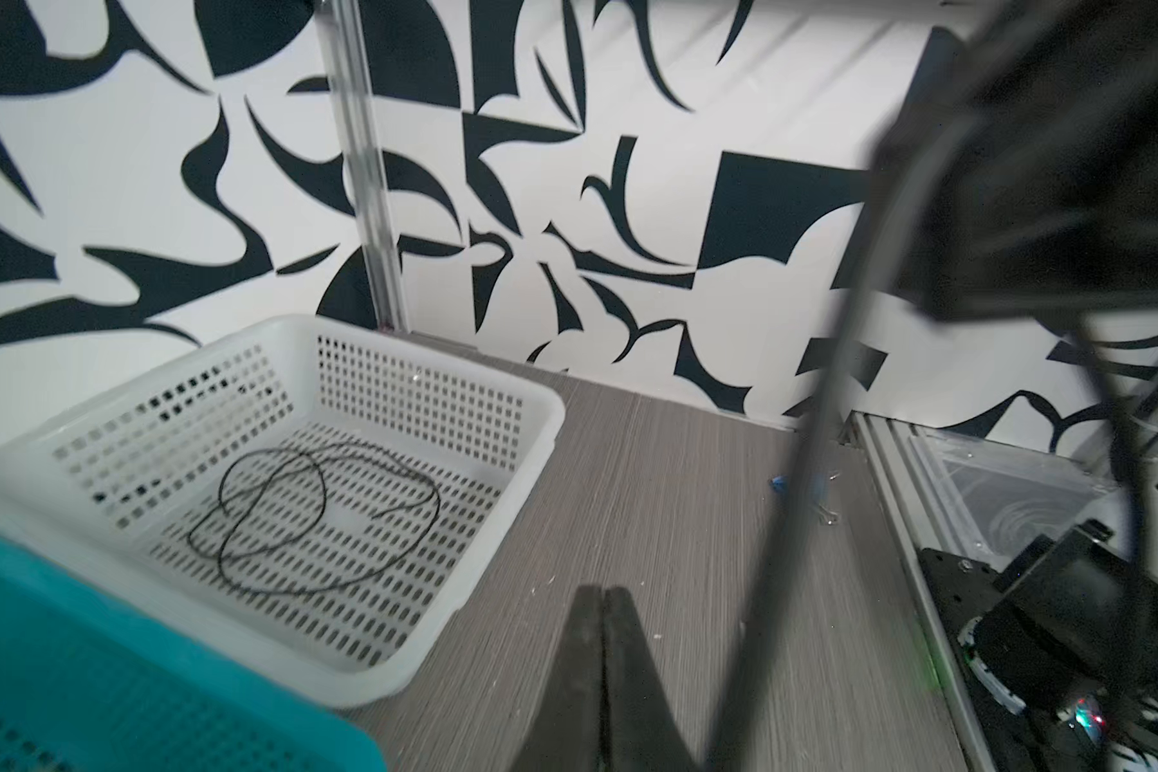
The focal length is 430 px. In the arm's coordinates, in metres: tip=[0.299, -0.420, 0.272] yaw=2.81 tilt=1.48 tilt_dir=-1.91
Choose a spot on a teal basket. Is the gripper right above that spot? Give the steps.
Teal basket: pixel (103, 695)
Spot straight below the gripper: below the picture
Gap right in the picture ~ -0.265 m
Gap up in the picture ~ 0.063 m
Picture right, in the arm's axes = (cos(yaw), sin(yaw)) = (cos(2.81), sin(2.81)) = (-0.946, 0.326)
Picture up, in the arm's axes = (-sin(yaw), cos(yaw)) = (-0.326, -0.946)
Move = gap right * picture right + gap up * picture up = -0.265 * (-0.946, 0.326) + 0.063 * (-0.326, -0.946) = (0.230, -0.146) m
New position = tip + move = (0.299, -0.420) + (0.230, -0.146) = (0.529, -0.566) m
Distance to move = sqrt(0.230**2 + (-0.146)**2) = 0.272 m
Lined up (within 0.02 m)? 0.272 >= 0.02, so no
